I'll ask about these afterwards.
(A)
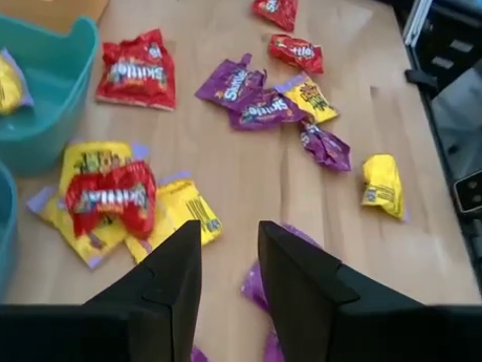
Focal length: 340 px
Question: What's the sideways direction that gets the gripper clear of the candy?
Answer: right

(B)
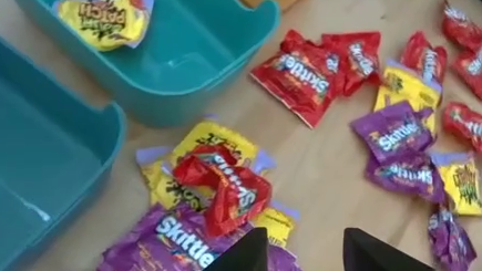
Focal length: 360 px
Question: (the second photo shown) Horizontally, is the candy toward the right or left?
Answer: right

